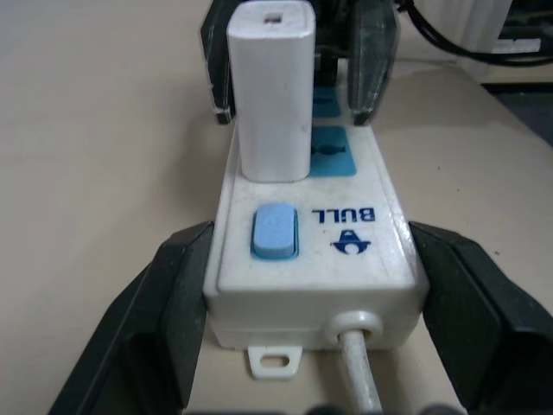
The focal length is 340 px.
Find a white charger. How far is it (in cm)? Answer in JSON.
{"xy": [270, 96], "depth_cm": 9.0}
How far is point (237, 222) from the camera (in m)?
0.102
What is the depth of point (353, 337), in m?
0.091
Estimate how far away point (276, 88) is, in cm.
8.8
